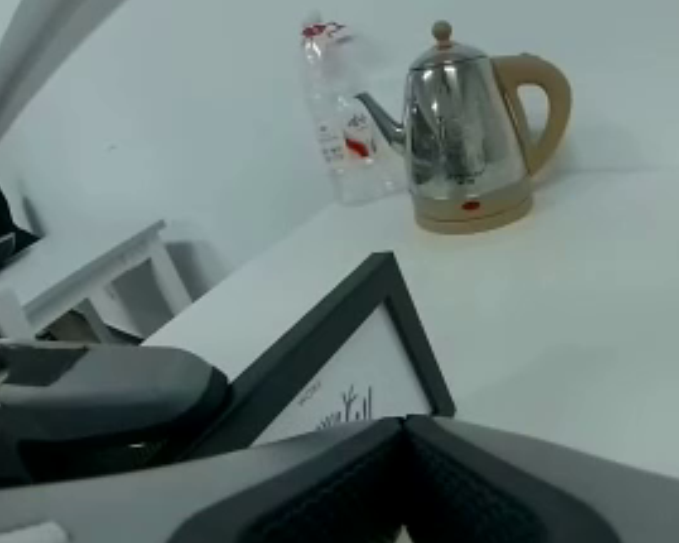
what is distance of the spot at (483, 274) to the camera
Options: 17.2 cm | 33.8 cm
33.8 cm
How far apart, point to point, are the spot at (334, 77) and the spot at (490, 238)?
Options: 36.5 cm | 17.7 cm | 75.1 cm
36.5 cm
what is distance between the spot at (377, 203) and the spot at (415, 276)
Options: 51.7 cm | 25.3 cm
25.3 cm
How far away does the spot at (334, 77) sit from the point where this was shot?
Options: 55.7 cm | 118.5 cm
55.7 cm
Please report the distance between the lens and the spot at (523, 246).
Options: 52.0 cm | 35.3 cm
35.3 cm
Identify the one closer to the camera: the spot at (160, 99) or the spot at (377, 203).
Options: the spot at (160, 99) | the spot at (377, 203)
the spot at (377, 203)
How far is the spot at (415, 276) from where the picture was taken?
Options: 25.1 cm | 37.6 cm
37.6 cm
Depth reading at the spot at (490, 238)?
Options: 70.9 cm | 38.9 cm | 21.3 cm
38.9 cm
